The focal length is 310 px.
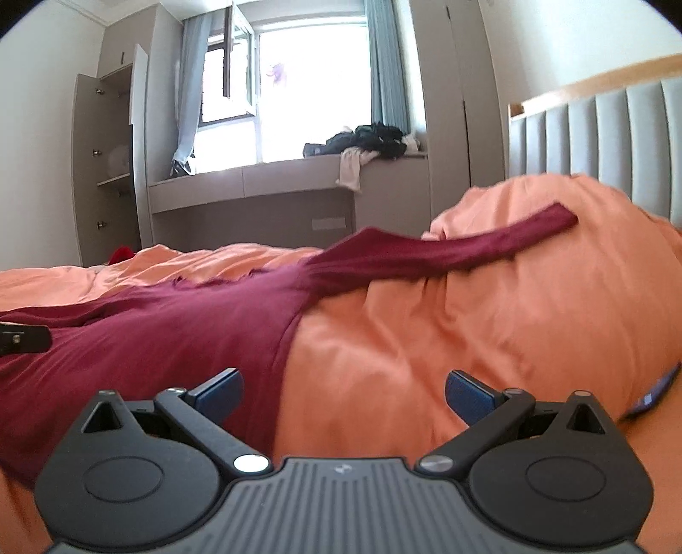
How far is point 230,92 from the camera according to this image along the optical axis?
5.646ft

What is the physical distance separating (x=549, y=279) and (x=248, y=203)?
2.42 m

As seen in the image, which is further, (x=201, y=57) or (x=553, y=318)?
(x=201, y=57)

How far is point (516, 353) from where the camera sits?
25.8cm

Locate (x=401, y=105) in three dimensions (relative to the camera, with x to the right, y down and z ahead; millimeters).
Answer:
(427, -1450, 2077)

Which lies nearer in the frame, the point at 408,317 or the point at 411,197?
the point at 408,317

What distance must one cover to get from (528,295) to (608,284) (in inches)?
3.96

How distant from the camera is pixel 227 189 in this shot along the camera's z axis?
1.84 metres

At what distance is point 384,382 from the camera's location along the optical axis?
241 mm

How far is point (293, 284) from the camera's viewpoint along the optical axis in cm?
41.5

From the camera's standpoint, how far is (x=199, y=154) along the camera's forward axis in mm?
2381

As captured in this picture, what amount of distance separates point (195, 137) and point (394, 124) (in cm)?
169.2

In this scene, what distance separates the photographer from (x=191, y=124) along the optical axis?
6.620 ft

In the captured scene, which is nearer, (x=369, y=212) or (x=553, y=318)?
(x=553, y=318)

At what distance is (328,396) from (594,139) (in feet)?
3.72

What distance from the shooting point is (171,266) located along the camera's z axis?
0.70m

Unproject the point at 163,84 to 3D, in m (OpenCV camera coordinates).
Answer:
(-1.439, -1.672, 1.767)

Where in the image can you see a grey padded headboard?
(618,137)
